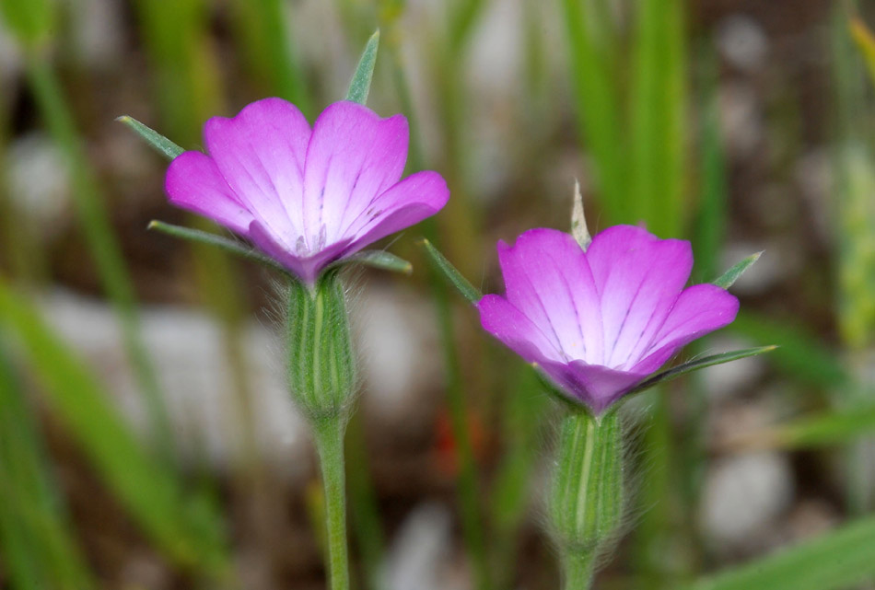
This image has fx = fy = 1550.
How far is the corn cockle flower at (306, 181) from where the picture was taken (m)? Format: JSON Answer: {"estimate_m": 0.178}
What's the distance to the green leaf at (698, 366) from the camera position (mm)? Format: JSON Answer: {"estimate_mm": 161}
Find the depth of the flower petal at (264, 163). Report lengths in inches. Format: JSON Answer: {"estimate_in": 6.9}
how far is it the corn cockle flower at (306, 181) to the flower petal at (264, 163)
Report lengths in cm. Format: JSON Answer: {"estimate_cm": 0.5}
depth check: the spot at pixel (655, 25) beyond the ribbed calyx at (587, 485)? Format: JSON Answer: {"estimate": true}
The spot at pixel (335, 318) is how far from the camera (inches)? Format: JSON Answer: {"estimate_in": 6.8}
